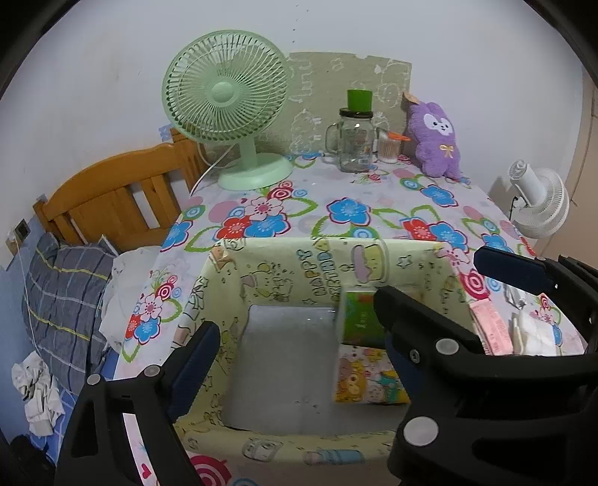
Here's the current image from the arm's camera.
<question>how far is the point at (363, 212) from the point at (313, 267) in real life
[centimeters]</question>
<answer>It comes to 21.5 centimeters.</answer>
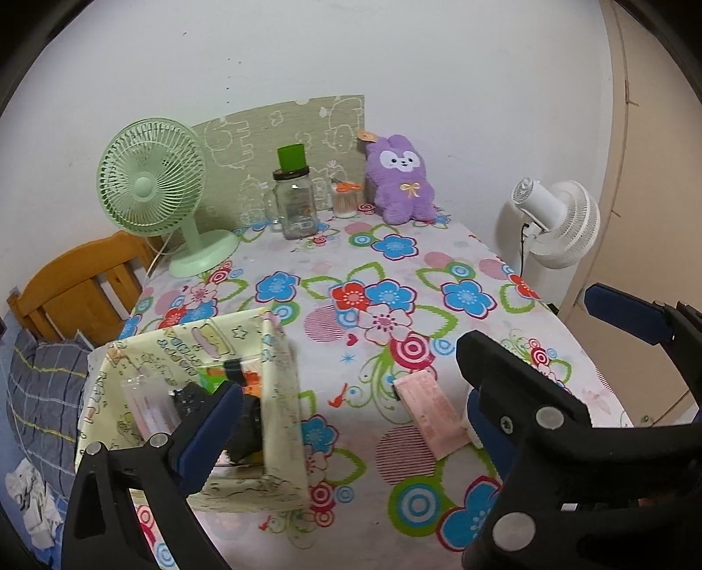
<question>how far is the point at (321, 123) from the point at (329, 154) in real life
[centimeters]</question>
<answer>It comes to 7.9 centimeters.</answer>
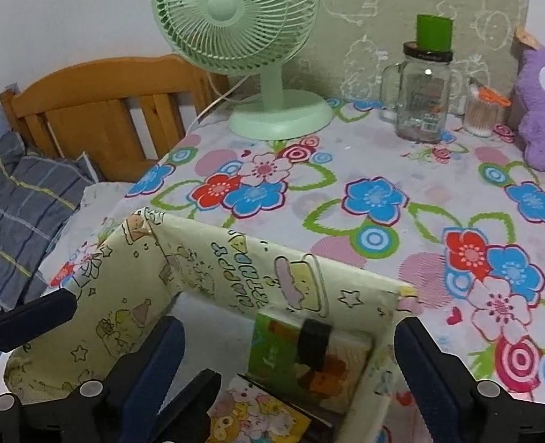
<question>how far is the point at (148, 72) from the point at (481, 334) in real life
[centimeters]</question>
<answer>It comes to 74.0 centimeters.</answer>
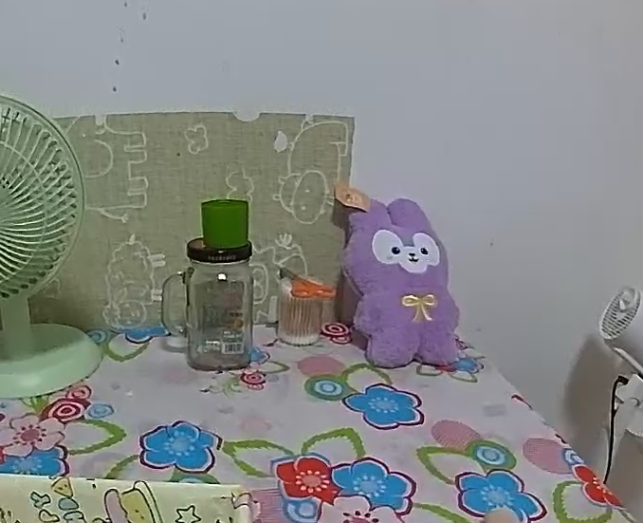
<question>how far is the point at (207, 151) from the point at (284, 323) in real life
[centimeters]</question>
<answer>It comes to 23.8 centimeters.</answer>
